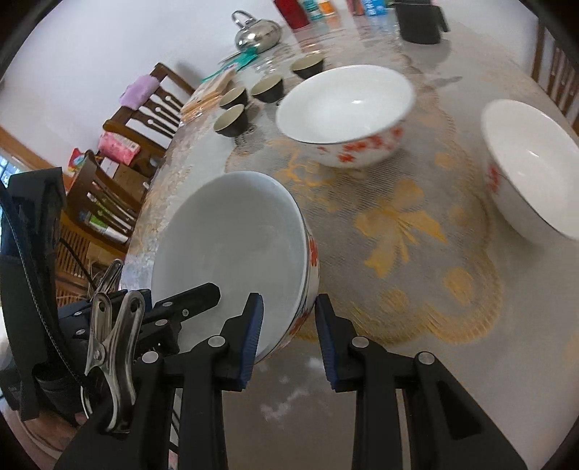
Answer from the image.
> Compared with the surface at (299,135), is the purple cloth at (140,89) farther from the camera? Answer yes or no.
yes
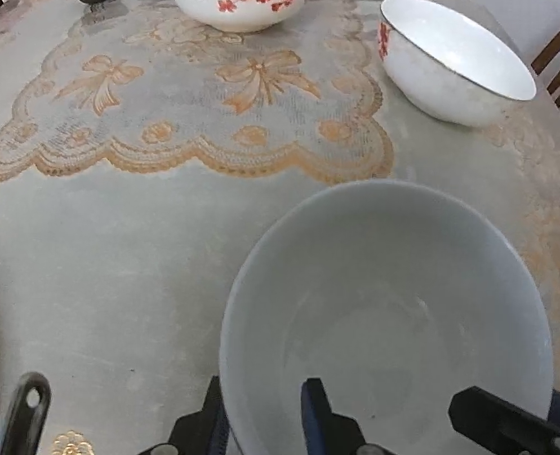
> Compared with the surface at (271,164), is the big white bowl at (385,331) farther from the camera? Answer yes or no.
no
